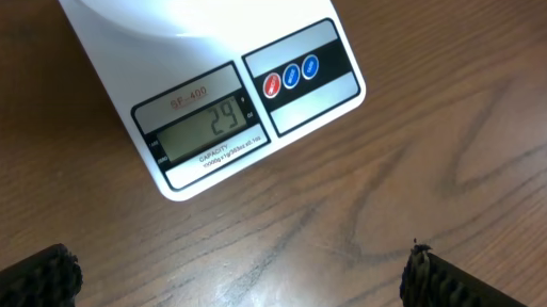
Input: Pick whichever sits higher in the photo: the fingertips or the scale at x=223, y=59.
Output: the scale at x=223, y=59
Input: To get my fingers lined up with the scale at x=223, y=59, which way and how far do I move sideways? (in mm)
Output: 13mm left
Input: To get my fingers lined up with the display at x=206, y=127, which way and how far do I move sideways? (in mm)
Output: 23mm left
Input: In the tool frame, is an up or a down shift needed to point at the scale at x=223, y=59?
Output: up
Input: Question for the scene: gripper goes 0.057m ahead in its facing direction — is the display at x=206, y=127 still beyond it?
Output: yes
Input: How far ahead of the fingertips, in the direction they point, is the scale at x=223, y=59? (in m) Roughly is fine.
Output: 0.14m
